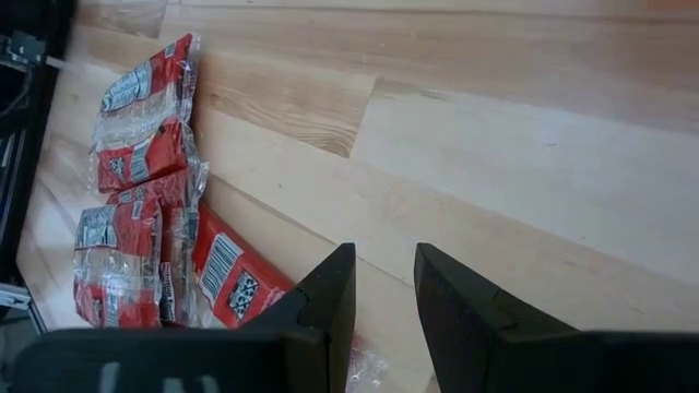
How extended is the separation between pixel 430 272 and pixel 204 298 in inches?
7.14

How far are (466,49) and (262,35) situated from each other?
5.85 inches

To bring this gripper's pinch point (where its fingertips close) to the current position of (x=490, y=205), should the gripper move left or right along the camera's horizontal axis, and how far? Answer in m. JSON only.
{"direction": "right", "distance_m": 0.044}

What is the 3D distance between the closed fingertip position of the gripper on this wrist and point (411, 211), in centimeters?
5.8

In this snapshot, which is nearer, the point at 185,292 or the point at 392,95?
the point at 392,95

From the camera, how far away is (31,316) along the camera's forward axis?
1.552 ft

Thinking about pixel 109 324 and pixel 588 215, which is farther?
pixel 109 324

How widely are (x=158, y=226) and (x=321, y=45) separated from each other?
0.155 metres

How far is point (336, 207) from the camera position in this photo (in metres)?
0.189

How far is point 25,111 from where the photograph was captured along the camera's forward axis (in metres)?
0.506

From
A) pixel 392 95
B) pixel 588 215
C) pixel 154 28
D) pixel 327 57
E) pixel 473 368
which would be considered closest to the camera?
pixel 473 368

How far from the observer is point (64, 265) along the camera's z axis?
0.421 m

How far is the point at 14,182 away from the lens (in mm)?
523

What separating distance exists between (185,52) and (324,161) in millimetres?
163

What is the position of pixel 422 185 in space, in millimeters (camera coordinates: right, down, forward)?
(31, -7, 162)

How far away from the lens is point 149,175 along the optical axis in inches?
11.16

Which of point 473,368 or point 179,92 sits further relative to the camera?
point 179,92

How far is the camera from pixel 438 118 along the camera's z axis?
0.526 feet

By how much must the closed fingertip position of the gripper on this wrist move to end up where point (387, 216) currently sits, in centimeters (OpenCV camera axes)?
(0.5, -1.1, 6.2)

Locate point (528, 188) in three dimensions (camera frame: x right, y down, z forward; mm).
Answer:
(66, -5, 136)

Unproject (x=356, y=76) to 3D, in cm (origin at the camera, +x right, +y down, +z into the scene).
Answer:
(0.1, -6.6, 19.0)

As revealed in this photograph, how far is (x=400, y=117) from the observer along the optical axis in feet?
0.564

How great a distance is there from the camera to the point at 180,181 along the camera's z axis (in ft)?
0.810

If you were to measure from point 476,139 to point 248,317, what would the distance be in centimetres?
14.8

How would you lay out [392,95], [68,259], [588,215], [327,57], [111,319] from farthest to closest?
[68,259] > [111,319] > [327,57] > [392,95] > [588,215]

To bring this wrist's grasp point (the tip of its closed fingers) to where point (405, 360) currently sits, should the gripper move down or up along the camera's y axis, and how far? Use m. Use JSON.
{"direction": "down", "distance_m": 0.053}

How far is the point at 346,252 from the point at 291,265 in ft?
0.372
